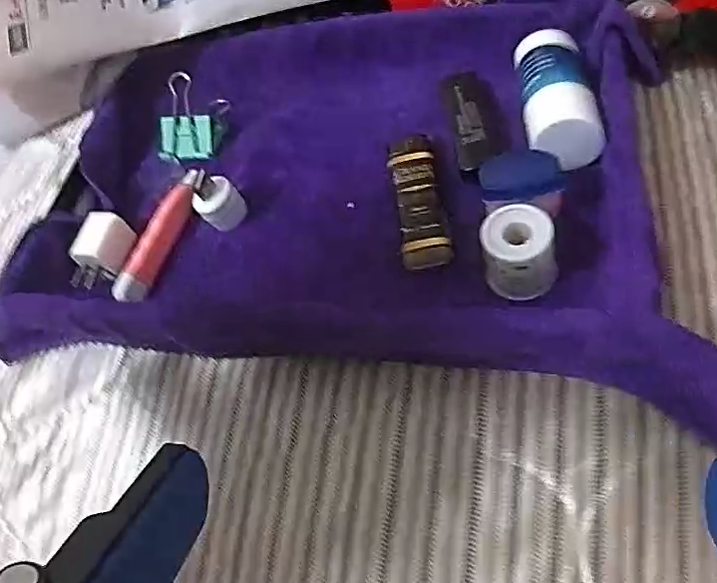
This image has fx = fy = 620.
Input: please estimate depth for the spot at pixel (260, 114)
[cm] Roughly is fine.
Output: About 38 cm
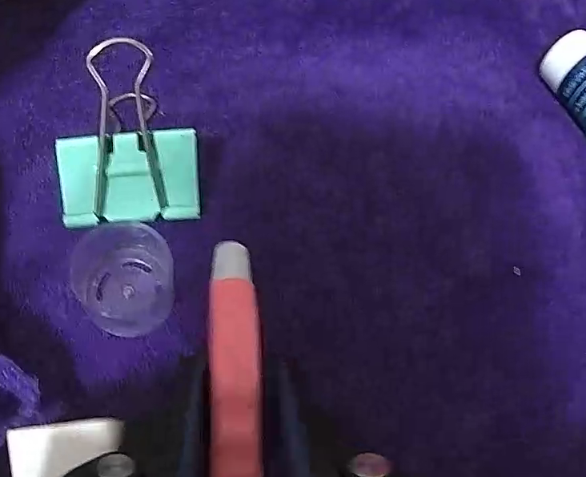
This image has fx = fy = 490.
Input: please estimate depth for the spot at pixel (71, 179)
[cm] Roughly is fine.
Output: About 13 cm
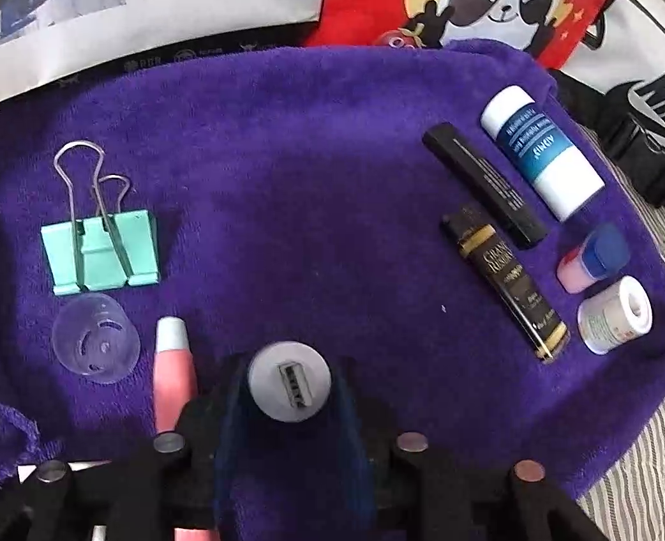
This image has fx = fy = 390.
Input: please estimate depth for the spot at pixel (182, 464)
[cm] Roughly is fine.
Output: About 7 cm
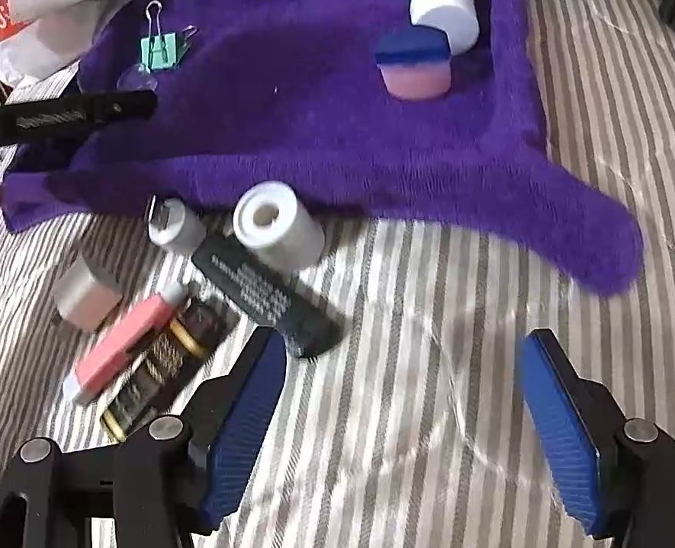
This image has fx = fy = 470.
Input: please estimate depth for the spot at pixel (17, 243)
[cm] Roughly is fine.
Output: About 30 cm
